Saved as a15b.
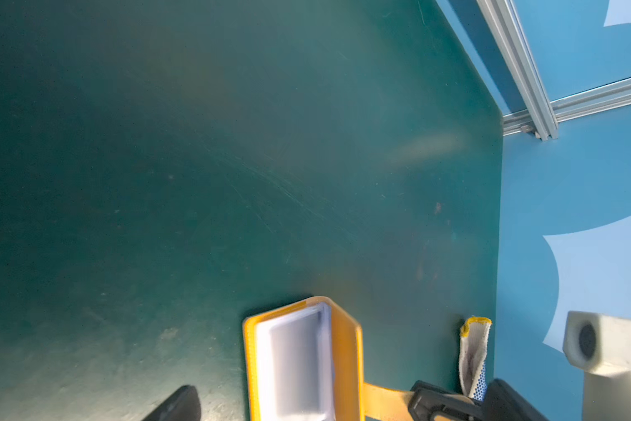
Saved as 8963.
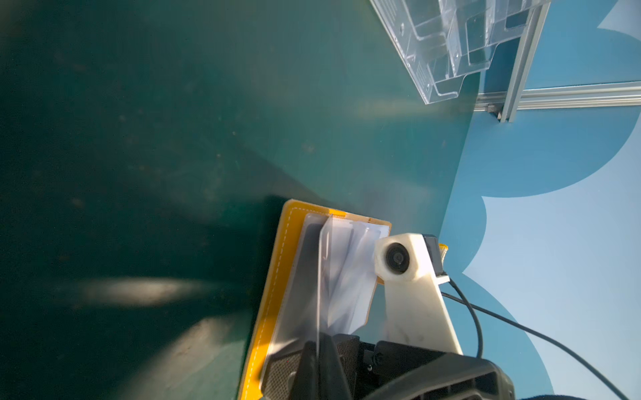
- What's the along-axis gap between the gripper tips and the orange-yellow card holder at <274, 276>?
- 0.9 inches
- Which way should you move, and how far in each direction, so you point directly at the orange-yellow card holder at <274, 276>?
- 0.7 inches to the left, 0.7 inches up
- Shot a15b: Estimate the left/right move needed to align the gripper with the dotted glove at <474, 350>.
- 9.1 inches to the right
